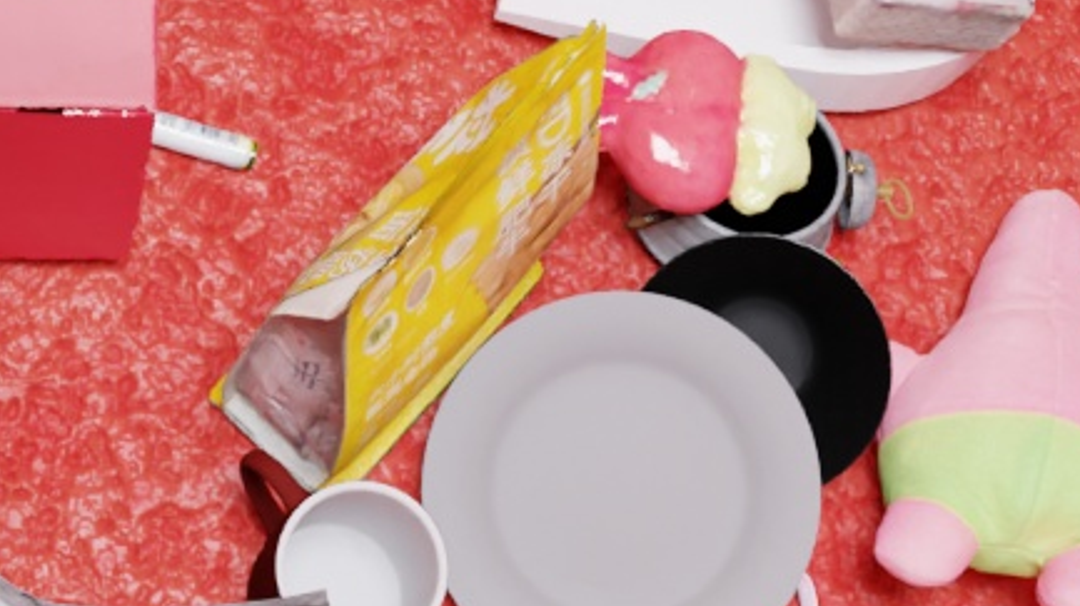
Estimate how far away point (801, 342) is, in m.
1.034
